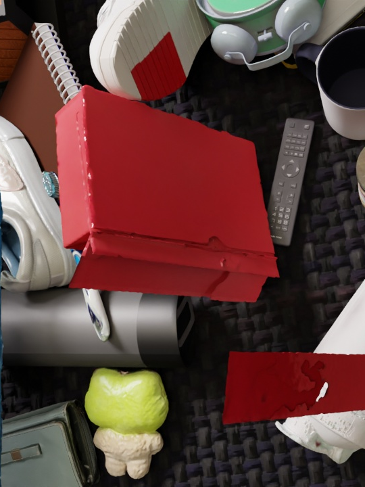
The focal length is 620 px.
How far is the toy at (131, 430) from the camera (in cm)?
64.6
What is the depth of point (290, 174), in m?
0.644
